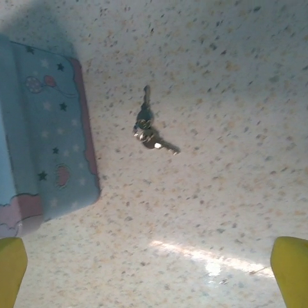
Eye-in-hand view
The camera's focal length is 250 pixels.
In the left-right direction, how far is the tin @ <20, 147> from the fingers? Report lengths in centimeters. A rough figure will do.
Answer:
left by 8 centimeters
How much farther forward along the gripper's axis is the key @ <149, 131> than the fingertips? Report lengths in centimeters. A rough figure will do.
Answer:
10 centimeters
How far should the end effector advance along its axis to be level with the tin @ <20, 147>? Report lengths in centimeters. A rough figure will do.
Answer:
7 centimeters
